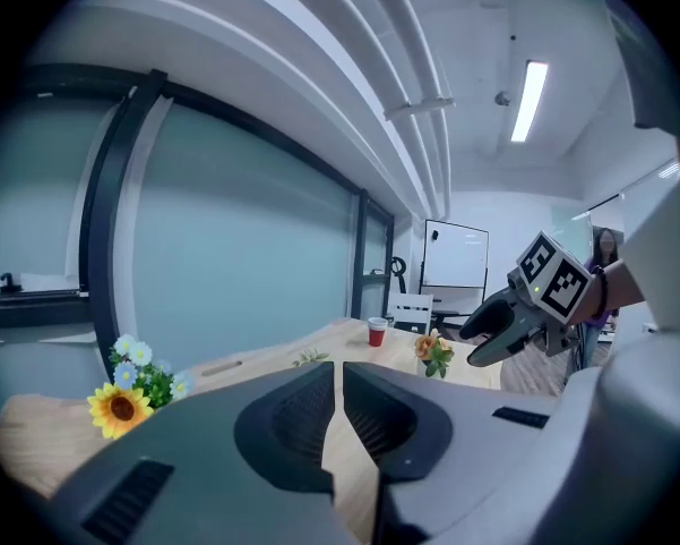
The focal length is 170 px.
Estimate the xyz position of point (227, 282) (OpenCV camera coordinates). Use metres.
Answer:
(-0.529, 0.045, 0.723)

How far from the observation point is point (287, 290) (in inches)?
40.48

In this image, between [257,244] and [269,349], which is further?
[257,244]

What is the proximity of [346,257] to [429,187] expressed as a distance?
4.219 ft

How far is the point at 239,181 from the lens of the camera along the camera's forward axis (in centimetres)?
70.9

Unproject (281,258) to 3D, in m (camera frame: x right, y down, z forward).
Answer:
(-0.344, -0.081, 0.967)

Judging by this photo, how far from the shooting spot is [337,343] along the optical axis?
620mm

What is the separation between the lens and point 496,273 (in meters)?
2.218

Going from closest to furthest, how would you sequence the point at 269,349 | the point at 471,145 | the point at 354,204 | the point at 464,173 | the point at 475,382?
1. the point at 475,382
2. the point at 269,349
3. the point at 354,204
4. the point at 471,145
5. the point at 464,173

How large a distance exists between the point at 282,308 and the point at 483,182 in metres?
3.554

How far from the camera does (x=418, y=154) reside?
3.806ft

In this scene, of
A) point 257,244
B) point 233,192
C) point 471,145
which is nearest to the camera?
point 233,192

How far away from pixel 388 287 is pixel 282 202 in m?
1.844

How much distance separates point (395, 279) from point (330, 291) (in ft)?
4.120

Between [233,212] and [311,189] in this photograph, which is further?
[311,189]

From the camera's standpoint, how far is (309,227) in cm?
113.2

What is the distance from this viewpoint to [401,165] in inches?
53.67

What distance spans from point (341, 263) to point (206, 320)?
3.553 ft

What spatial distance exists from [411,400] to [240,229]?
0.903m

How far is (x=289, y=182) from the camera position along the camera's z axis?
951 mm

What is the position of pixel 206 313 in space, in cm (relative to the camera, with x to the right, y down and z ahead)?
(-60.1, 17.8, 64.2)

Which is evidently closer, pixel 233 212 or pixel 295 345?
pixel 295 345

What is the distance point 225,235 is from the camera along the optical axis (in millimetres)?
696
